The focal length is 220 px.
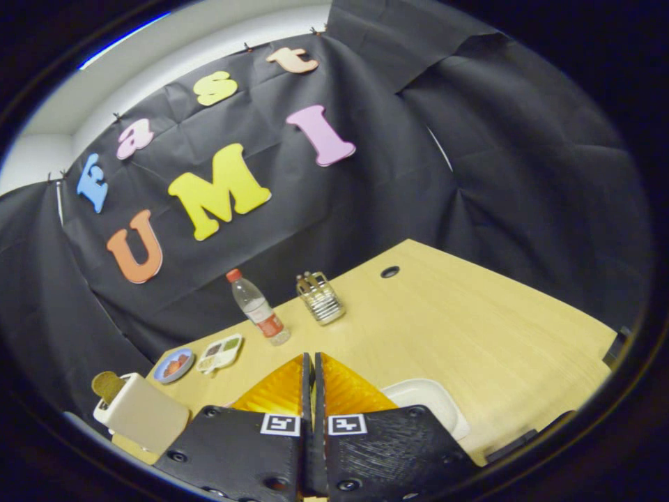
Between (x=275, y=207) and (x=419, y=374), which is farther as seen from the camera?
(x=275, y=207)

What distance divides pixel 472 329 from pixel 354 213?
2.217 ft

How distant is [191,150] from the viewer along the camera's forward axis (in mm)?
705

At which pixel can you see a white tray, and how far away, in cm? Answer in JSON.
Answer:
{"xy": [430, 401], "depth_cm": 20.1}

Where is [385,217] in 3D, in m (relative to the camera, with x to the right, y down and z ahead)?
(0.206, -0.154, 0.889)

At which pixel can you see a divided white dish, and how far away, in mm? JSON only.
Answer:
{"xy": [219, 352], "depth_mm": 548}

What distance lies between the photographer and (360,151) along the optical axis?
0.809 meters

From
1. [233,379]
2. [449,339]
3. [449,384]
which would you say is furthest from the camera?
[233,379]

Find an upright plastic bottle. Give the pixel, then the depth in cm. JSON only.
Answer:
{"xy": [257, 309], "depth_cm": 48.1}

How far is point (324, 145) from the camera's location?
0.784 meters

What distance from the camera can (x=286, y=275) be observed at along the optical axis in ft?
2.868

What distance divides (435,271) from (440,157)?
608 millimetres

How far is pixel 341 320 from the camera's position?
509 millimetres

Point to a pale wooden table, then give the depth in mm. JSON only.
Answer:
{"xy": [462, 328], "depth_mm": 308}

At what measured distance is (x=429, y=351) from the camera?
11.85 inches

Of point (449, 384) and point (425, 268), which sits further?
point (425, 268)

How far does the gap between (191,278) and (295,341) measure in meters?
0.599

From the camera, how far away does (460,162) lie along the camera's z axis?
70.4cm

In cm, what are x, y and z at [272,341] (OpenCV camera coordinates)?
(-15.2, 25.9, 50.5)

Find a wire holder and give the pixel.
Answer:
(321,298)

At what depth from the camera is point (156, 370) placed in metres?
0.494

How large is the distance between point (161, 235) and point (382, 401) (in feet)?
3.350

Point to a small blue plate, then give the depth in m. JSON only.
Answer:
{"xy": [173, 365], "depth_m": 0.528}
